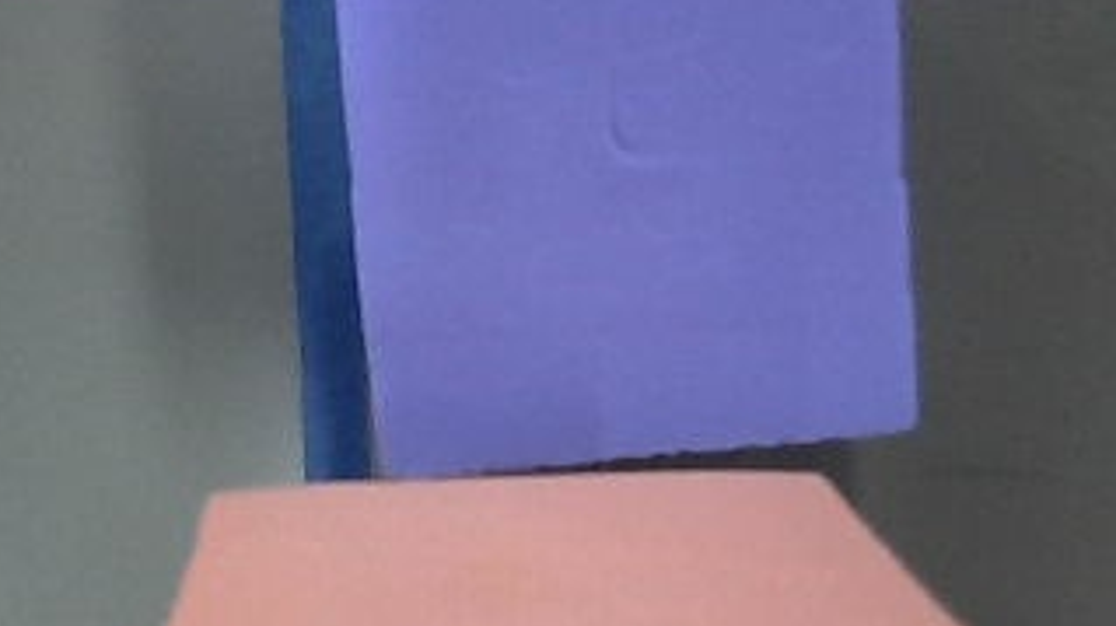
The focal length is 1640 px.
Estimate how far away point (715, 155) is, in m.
0.17
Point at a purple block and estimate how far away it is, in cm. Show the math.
Pixel: (620, 96)
Endpoints: (355, 196), (901, 144)
Span in the image = √((901 - 355)² + (196 - 144)²) = 548 px
Actual span ≈ 5.8 cm
Depth = focal length · actual span / span in the image = 1640 · 5.8 / 548 = 17.4 cm
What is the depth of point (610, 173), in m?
0.17
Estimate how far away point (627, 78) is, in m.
0.17
